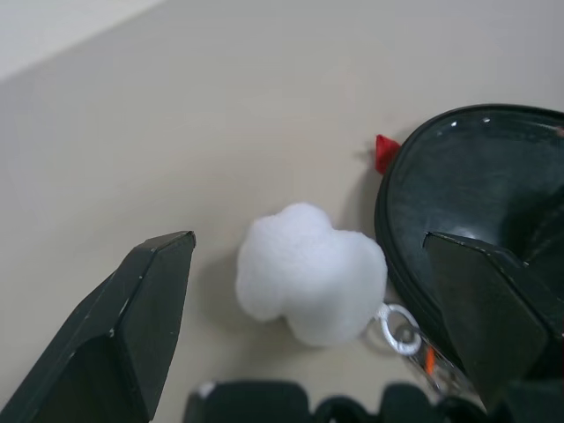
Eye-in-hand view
Prompt: Is it the spot at (x=513, y=380) or the spot at (x=469, y=189) that's farther from the camera?
Response: the spot at (x=469, y=189)

Prompt: Is it the spot at (x=453, y=134) or the spot at (x=127, y=335) that's farther from the camera?
Response: the spot at (x=453, y=134)

Prompt: Is it the spot at (x=512, y=260) or the spot at (x=362, y=310) that's farther from the camera?
Response: the spot at (x=362, y=310)

Prompt: How far into the scene is the spot at (x=374, y=352), counting from the camera (cm)?
Response: roughly 15.0 cm

